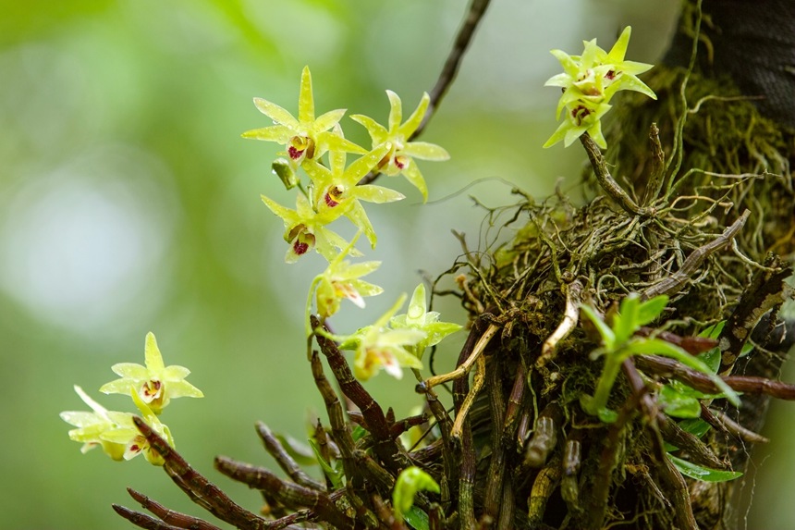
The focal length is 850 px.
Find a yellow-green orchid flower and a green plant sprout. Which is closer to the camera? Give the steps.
Yellow-green orchid flower: pixel (302, 127), depth ≈ 23.2 cm
Green plant sprout: pixel (635, 345), depth ≈ 18.2 cm
Comparison: 18.2 < 23.2
Answer: green plant sprout
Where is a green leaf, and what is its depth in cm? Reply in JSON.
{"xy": [684, 360], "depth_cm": 18.1}
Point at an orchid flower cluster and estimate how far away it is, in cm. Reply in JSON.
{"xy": [346, 200], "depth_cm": 22.8}
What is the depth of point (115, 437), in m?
0.22
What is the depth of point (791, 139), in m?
0.31
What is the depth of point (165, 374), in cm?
23.1
